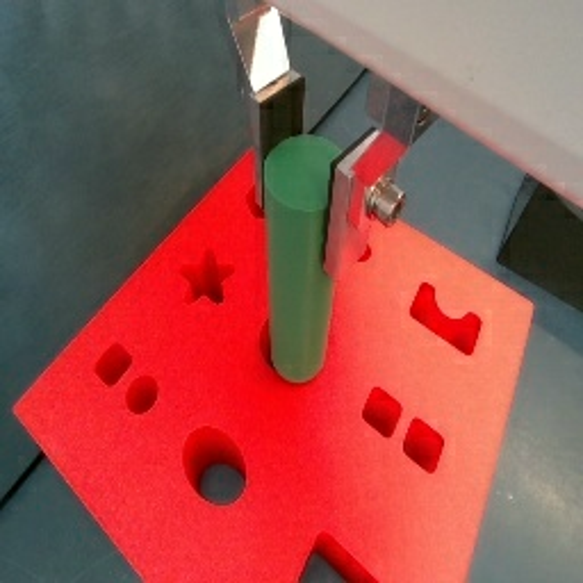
From the camera's viewpoint, the closer of the surface at <105, 35> and the surface at <317, 388> is the surface at <317, 388>.
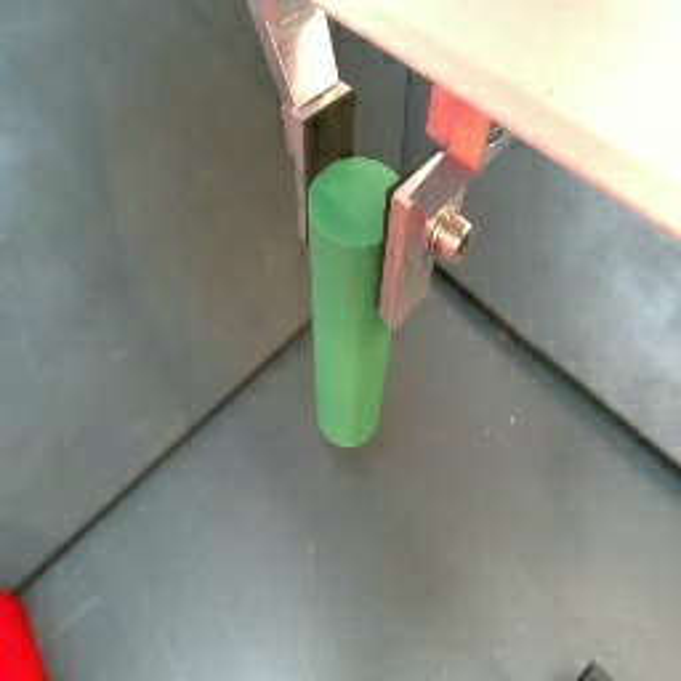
From the camera's viewpoint, the closer of the surface at <514, 634> and the surface at <575, 376> is the surface at <514, 634>.
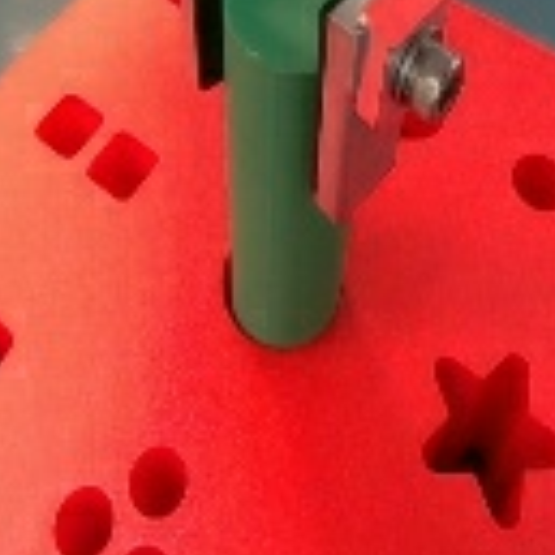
From the camera's viewpoint, the closer of the surface at <389, 346> and the surface at <243, 148> is the surface at <243, 148>.
